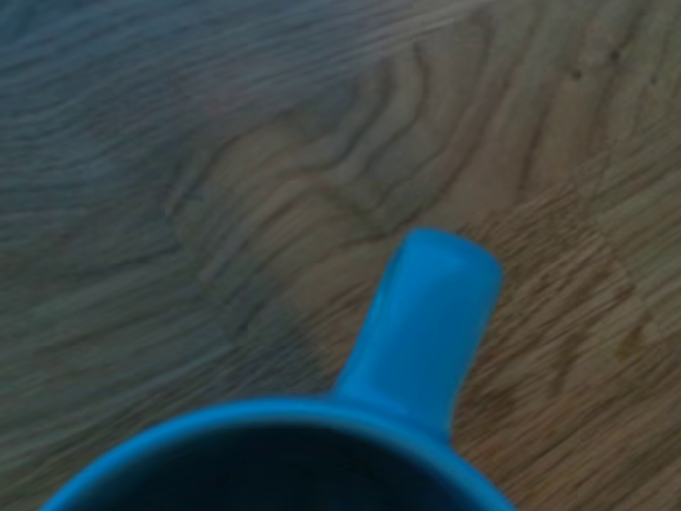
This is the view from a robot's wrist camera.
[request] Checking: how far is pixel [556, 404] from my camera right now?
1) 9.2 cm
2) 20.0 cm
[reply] 2
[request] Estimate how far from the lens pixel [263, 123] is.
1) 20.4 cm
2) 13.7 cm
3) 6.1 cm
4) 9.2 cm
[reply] 1
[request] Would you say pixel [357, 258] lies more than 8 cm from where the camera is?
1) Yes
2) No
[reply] 1
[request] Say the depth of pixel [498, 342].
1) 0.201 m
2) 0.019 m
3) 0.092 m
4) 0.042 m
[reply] 1
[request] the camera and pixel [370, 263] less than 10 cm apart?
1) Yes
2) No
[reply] 2
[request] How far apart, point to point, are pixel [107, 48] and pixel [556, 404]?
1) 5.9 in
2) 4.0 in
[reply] 1
